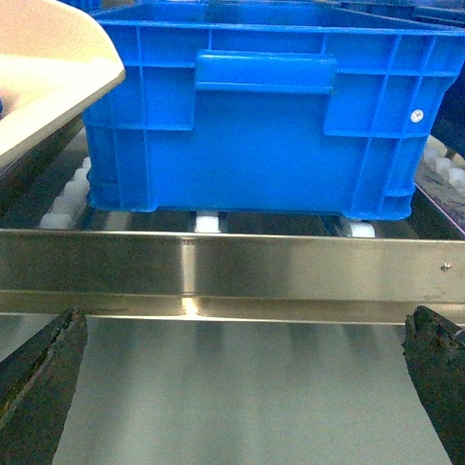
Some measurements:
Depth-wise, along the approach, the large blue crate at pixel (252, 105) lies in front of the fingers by 0.25 metres.
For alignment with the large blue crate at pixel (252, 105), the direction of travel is right.
